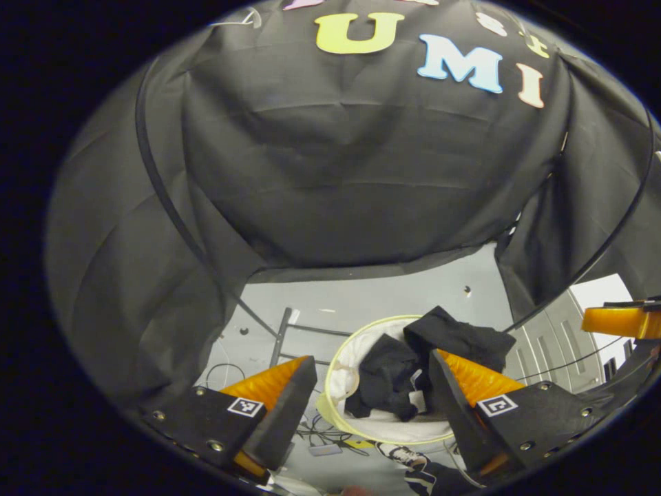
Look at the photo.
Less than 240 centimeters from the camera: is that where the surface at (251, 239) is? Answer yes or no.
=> Yes.
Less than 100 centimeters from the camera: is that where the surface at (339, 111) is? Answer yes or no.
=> Yes.
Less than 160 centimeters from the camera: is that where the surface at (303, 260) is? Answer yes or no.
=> Yes.
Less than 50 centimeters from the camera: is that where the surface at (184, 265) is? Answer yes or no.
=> No.
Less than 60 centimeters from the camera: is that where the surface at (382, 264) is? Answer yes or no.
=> No.
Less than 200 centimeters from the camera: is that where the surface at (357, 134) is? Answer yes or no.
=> Yes.
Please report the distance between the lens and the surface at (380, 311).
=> ~101.1 centimeters.
